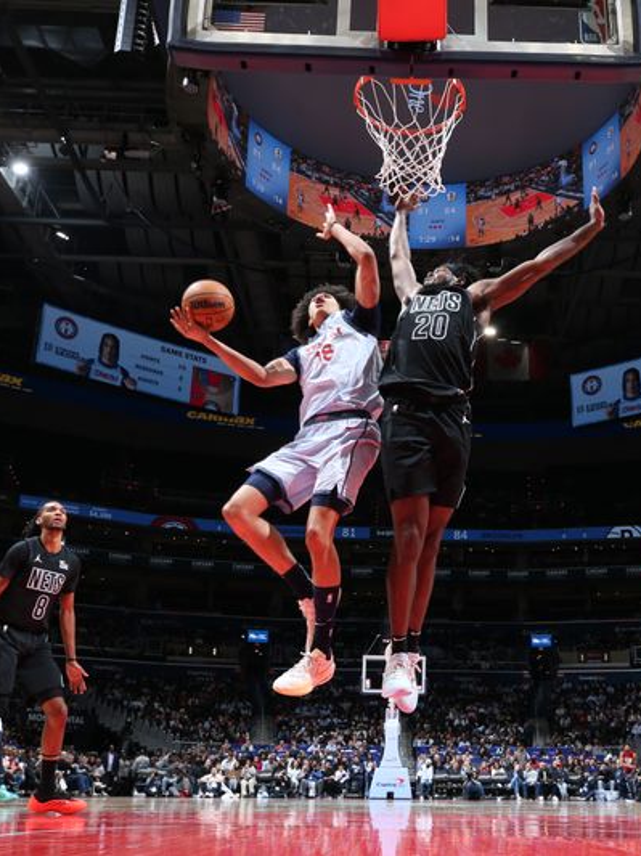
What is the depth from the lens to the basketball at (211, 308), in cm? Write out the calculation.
Edges: (180, 305), (235, 305)
True span parallel to the image plane ≈ 30.5 cm
Span in pixels = 235 - 180 = 55 px
Focal length ≈ 930 px
Depth = focal length · true span / span in pixels = 930 · 30.5 / 55 = 515.7 cm
